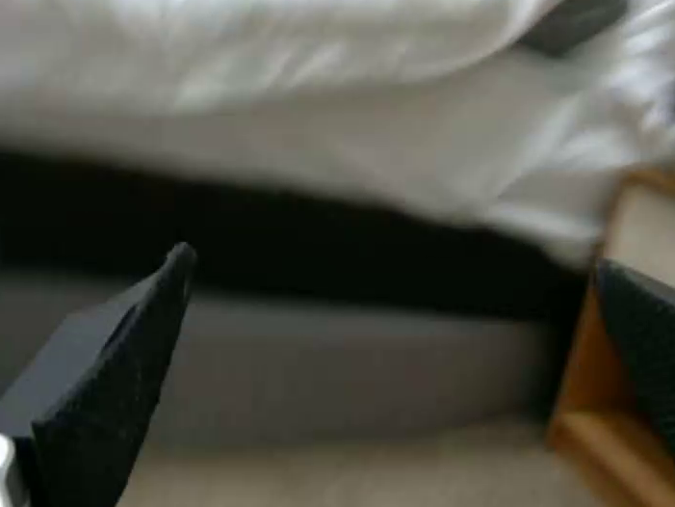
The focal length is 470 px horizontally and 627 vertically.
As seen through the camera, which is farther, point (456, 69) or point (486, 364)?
point (486, 364)

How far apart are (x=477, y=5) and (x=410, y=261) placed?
0.280 m

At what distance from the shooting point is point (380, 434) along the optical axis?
72.6 cm

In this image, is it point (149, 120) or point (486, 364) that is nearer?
point (149, 120)

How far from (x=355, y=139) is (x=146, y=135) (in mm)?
244

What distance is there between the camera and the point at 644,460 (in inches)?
29.81

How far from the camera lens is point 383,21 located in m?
0.556

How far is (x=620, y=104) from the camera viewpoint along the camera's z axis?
76.7 cm

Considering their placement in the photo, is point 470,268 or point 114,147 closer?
point 114,147

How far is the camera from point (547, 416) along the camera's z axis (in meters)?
0.890

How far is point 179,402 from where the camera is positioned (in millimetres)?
609

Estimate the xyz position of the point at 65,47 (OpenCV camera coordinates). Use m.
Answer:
(-0.256, -0.145, 0.458)

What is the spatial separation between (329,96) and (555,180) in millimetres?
398

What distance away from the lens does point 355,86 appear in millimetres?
564

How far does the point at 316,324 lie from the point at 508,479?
350 mm

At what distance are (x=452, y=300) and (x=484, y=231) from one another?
9.8 cm

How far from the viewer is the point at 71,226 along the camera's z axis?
0.558m

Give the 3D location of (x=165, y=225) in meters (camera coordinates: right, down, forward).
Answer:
(-0.212, -0.025, 0.589)

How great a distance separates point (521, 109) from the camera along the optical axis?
0.697 meters

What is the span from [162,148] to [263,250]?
158 mm

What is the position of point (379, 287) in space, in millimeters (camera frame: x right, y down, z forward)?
(64, 39, 705)
